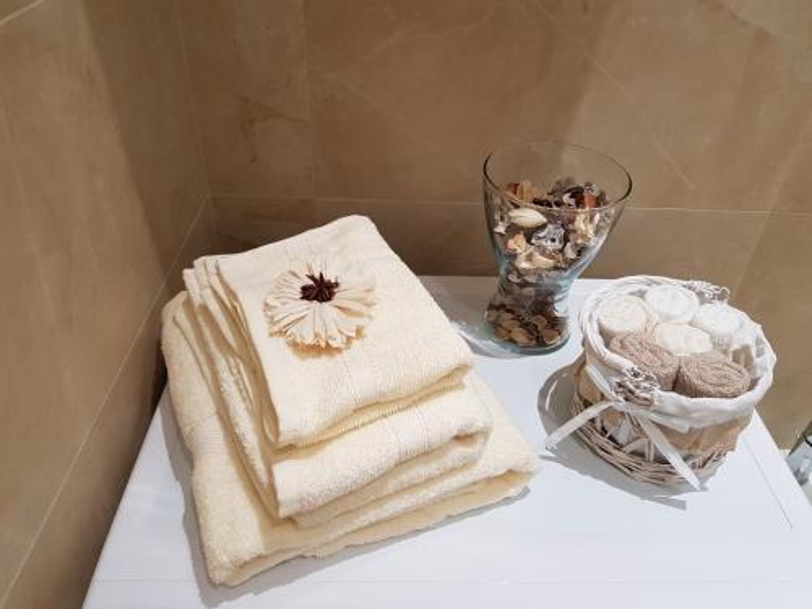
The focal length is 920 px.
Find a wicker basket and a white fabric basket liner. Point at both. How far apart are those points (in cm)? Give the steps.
Wicker basket: at (655, 411), depth: about 87.7 cm
White fabric basket liner: at (647, 388), depth: about 87.2 cm
Offset in the image plane: about 2.4 cm
Depth offset = 87.7 - 87.2 = 0.5 cm
Straight-line distance = sqrt(offset in the image plane^2 + depth offset^2) = sqrt(2.4^2 + 0.5^2) = 2.5 cm
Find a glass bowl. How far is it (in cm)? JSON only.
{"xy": [546, 234], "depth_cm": 100.6}
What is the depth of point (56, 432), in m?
0.824
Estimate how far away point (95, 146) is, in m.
0.871
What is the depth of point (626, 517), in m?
0.916
